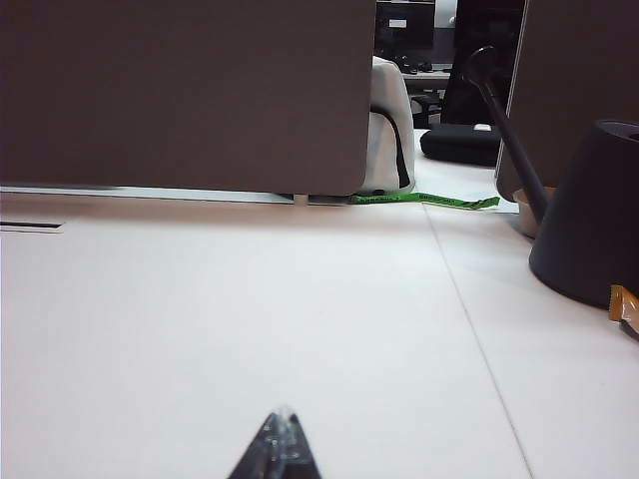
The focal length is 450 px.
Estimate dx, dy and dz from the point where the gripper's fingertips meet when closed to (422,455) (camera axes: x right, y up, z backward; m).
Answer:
(0.071, -0.102, -0.195)

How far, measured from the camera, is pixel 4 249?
1.805 feet

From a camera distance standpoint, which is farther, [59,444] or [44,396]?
[44,396]

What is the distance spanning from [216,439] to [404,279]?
271 mm

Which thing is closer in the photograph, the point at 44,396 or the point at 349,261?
the point at 44,396

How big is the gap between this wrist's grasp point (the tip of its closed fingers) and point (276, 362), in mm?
284

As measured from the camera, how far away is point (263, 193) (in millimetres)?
709

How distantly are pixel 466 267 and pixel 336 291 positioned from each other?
164mm

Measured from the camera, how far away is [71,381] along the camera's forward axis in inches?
13.65

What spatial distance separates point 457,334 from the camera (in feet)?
1.346

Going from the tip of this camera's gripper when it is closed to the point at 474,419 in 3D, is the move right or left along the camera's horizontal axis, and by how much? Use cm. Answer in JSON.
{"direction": "right", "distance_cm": 11.4}

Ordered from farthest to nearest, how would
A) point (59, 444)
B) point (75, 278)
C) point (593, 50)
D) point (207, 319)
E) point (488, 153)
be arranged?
point (488, 153), point (593, 50), point (75, 278), point (207, 319), point (59, 444)

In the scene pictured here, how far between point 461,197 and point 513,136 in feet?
0.633

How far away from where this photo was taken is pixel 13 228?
2.007 feet

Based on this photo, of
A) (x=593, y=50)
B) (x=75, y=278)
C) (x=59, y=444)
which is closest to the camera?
(x=59, y=444)

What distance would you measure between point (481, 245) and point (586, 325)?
181mm

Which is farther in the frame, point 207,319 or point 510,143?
point 510,143

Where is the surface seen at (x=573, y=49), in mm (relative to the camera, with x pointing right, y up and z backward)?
(320, 243, -586)

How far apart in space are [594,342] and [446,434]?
188 mm

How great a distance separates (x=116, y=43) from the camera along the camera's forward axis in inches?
24.63

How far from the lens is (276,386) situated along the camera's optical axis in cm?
34.5

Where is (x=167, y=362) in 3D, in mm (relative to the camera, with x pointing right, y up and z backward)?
(-128, -101, -368)

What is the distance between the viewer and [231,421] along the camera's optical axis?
31.3 centimetres

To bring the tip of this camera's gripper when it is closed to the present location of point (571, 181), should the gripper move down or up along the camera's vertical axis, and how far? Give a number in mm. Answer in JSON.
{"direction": "up", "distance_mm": 97}

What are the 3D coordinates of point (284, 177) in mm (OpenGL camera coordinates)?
(-63, 93, -693)

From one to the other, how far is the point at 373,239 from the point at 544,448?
0.343 meters

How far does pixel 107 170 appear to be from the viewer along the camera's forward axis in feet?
2.322
